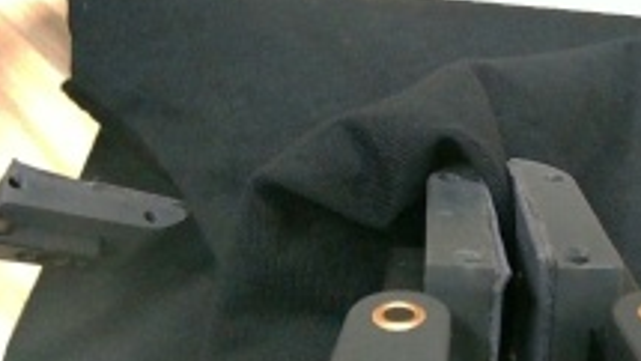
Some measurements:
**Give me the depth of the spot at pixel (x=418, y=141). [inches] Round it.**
The camera depth at the spot at pixel (x=418, y=141) is 5 inches.

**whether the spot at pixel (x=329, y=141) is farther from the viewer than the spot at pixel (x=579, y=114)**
no

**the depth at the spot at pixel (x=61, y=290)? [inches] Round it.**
The distance between the camera and the spot at pixel (x=61, y=290) comes out to 6 inches.

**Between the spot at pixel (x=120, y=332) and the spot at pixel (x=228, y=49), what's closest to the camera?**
Of the spot at pixel (x=120, y=332) and the spot at pixel (x=228, y=49), the shallower in depth is the spot at pixel (x=120, y=332).

